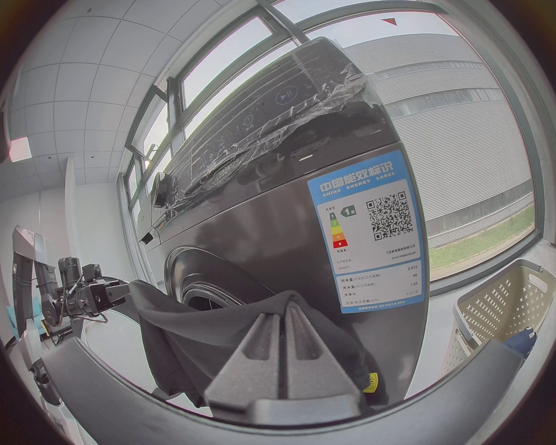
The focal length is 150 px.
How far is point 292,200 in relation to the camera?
4.18 inches

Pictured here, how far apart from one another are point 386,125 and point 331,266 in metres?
0.099

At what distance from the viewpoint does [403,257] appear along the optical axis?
77 millimetres

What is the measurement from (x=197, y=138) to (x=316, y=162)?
5.76 inches

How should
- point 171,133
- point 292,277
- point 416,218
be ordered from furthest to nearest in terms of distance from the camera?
point 171,133 → point 292,277 → point 416,218

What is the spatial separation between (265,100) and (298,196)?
0.080 m

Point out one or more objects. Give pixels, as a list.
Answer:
- grass strip (484, 237)

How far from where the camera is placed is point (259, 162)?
0.365 ft

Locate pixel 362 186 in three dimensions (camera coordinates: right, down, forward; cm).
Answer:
(5.1, -2.2, 8.3)

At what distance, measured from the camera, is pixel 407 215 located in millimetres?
73

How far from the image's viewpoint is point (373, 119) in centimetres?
7.1

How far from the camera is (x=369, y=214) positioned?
83 mm

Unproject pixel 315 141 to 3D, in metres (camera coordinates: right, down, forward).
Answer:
(0.024, -0.053, 0.089)

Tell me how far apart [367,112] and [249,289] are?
7.28 inches

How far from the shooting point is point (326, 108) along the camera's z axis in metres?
0.074

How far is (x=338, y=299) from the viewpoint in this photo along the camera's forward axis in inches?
4.03

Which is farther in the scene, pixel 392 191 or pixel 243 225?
pixel 243 225

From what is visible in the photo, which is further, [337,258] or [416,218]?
[337,258]
